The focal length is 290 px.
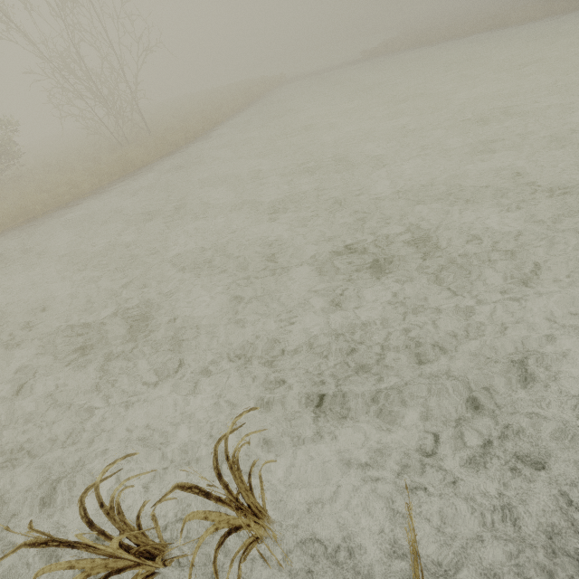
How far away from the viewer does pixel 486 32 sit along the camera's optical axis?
22359 millimetres

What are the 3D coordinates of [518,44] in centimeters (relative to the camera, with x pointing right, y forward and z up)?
(1308, 1652, 1396)

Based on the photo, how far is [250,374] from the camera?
390 centimetres

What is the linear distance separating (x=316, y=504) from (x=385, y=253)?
391 cm

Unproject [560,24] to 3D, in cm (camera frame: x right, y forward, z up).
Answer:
(1663, 1777, 1624)

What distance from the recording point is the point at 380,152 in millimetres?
9023

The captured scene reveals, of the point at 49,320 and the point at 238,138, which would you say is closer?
the point at 49,320

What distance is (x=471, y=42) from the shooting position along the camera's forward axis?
20.4 meters

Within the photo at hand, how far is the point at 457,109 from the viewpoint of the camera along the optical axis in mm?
10586

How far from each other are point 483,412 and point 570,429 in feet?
2.21

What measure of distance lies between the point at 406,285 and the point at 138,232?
7.54 metres

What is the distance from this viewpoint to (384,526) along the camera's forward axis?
2439 mm

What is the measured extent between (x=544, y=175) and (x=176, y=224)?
8763mm

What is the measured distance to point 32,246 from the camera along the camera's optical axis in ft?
31.1

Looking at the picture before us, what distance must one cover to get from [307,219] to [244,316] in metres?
3.13

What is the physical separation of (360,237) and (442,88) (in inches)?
498

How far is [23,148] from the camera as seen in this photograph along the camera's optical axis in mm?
33500

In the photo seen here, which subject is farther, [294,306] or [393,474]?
[294,306]

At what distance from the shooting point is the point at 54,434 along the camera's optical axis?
388 centimetres

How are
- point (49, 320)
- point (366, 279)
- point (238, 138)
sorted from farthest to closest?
1. point (238, 138)
2. point (49, 320)
3. point (366, 279)

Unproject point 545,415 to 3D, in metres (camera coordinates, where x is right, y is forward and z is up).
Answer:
(2.45, 2.77, -1.21)

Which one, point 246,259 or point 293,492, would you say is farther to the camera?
point 246,259

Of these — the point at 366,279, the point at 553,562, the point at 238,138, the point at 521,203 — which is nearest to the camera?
the point at 553,562
